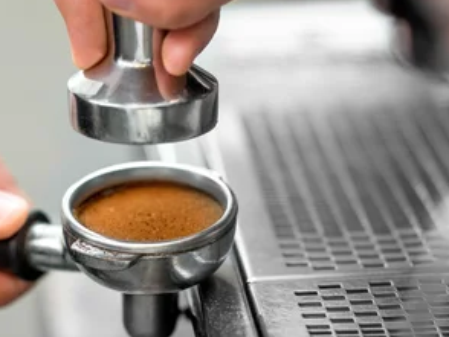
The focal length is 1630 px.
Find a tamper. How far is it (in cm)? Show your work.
Position in the image: (141, 92)
Edge pixels: (74, 75), (217, 112)
Apparent size = √((217 − 74)² + (112 − 75)²) = 148 px
Real size ≈ 5.6 cm
Distance from the camera = focal length × real size ÷ apparent size = 1630 × 5.6 ÷ 148 = 61.7 cm
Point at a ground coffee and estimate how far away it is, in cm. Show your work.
Position in the image: (148, 212)
Edge pixels: (77, 214), (222, 209)
Apparent size = √((222 − 77)² + (214 − 209)²) = 145 px
Real size ≈ 5.9 cm
Distance from the camera = focal length × real size ÷ apparent size = 1630 × 5.9 ÷ 145 = 66.3 cm
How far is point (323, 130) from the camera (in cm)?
81.5
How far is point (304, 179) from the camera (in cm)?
76.4
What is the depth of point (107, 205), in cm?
66.8
